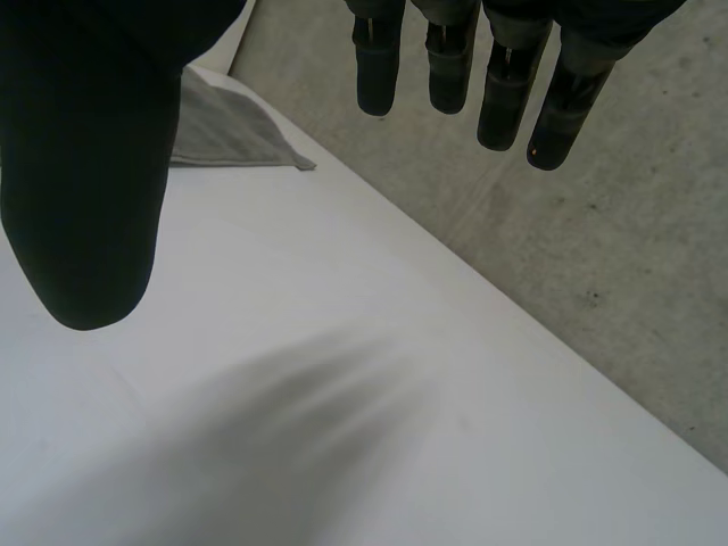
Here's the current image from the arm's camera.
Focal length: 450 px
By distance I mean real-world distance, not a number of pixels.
spatial distance the point at x=284, y=60 to the point at x=353, y=302: 24.5 inches
real distance the point at x=700, y=203 to the point at x=524, y=323: 9.8 inches
viewer distance to the point at x=284, y=60: 33.0 inches
Distance (the point at x=327, y=487, the point at x=460, y=427): 5.4 inches
